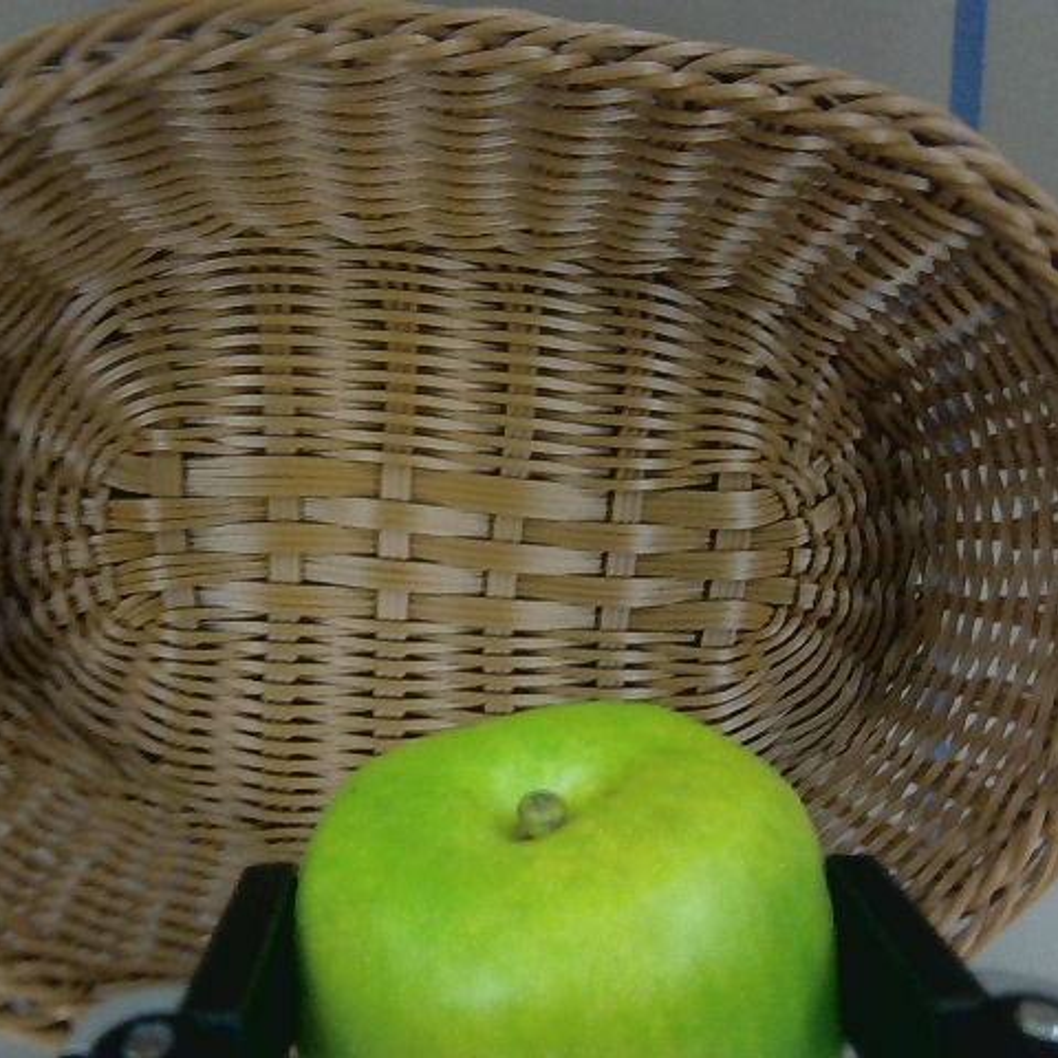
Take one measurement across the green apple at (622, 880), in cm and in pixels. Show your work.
Physical span ≈ 7.4 cm
Edge pixels: (300, 880), (825, 880)
Span in the image = 825 - 300 = 525 px
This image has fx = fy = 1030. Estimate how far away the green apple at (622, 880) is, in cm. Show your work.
Distance = focal length · physical span / span in the image = 1030 · 7.4 / 525 = 14.5 cm
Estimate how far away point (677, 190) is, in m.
0.267
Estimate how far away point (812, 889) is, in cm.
14.2
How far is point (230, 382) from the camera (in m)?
0.283
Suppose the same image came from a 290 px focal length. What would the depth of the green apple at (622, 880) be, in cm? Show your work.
Distance = focal length · physical span / span in the image = 290 · 7.4 / 525 = 4.1 cm
